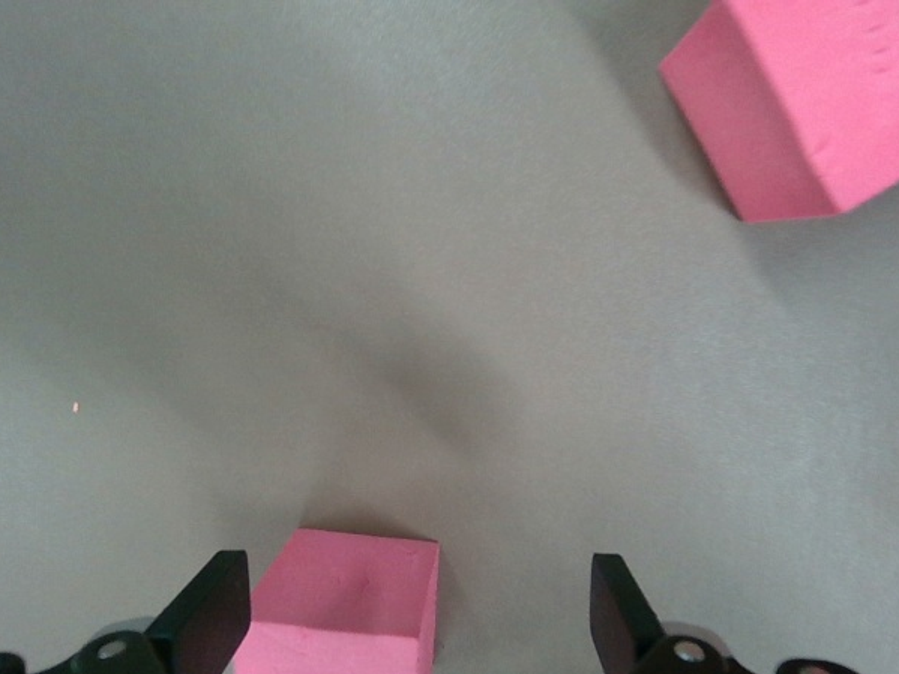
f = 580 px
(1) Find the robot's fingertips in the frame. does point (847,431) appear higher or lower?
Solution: higher
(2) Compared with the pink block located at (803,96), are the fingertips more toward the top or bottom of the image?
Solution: bottom
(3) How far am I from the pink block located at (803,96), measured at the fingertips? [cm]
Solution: 15.9 cm
